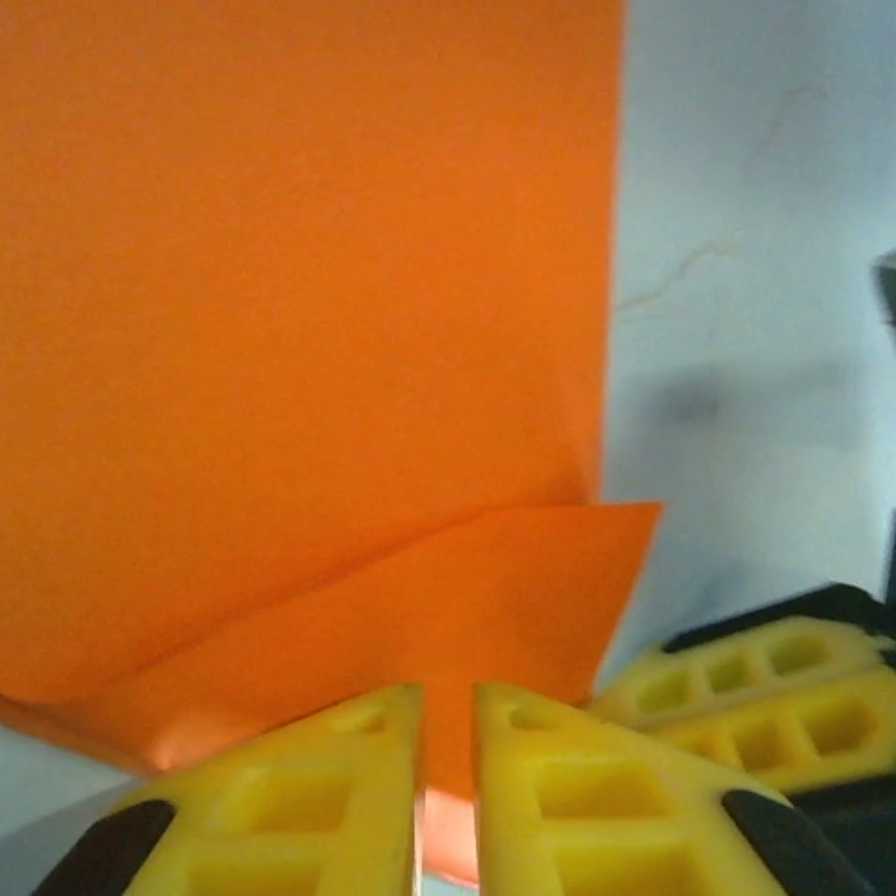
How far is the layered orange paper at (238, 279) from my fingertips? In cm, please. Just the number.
6.0
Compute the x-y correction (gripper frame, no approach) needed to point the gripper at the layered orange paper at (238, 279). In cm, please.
left 2.4 / up 5.3
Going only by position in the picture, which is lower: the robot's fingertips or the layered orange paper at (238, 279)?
the robot's fingertips
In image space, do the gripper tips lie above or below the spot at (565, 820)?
above
